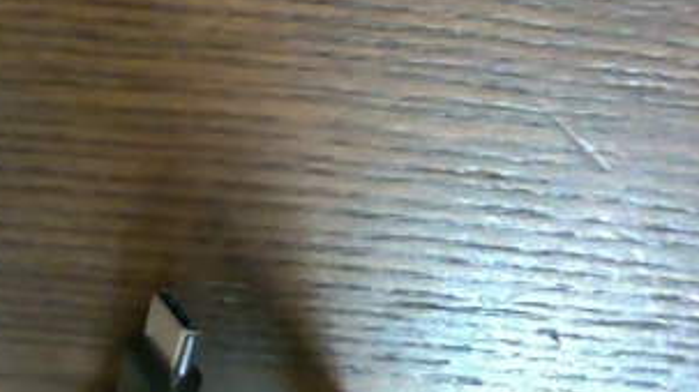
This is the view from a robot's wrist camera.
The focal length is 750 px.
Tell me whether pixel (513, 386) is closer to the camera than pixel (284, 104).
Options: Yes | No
No
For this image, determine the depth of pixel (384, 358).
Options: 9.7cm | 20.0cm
9.7cm
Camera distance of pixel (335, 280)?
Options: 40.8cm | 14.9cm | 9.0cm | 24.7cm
9.0cm
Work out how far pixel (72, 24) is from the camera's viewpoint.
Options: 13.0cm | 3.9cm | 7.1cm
7.1cm
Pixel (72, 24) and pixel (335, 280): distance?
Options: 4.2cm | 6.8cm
4.2cm
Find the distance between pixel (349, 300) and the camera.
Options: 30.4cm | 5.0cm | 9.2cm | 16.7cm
9.2cm
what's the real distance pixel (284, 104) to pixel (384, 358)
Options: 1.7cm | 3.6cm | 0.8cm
3.6cm
